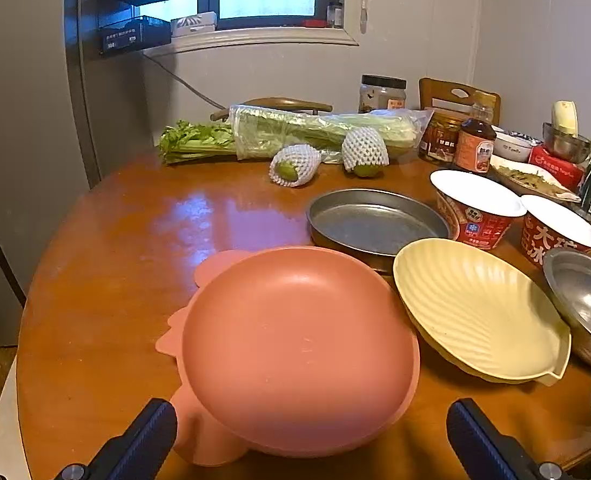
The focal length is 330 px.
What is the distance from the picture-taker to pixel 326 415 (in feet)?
0.496

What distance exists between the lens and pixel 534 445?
0.128 metres

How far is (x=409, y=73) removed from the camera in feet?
4.504

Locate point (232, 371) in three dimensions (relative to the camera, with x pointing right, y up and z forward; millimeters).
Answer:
(-37, -73, 174)

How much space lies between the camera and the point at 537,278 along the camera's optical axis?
0.267 meters

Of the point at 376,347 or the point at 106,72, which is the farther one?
the point at 106,72

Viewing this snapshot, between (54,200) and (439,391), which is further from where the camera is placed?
(54,200)

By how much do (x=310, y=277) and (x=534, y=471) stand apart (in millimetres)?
193

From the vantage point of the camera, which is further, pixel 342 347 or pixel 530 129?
pixel 530 129

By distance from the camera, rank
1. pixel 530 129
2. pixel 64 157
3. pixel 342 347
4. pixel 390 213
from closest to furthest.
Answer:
pixel 342 347, pixel 390 213, pixel 64 157, pixel 530 129

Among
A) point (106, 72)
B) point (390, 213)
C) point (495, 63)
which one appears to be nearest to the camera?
point (390, 213)

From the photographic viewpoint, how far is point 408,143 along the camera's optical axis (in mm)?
476

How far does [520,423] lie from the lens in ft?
0.469

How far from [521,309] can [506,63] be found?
1.453 metres

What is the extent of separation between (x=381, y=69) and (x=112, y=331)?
1.530 metres

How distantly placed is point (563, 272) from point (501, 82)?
1.389 meters

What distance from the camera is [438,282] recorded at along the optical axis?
0.771 ft

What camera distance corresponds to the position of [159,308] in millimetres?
232

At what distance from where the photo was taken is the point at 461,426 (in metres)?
0.084

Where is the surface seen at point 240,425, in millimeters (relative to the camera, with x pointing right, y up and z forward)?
(-27, -86, 137)

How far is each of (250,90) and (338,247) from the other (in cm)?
130.5

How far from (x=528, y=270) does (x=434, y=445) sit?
22.9cm

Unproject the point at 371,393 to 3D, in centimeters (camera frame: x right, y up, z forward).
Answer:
(4.0, -8.0, 15.8)
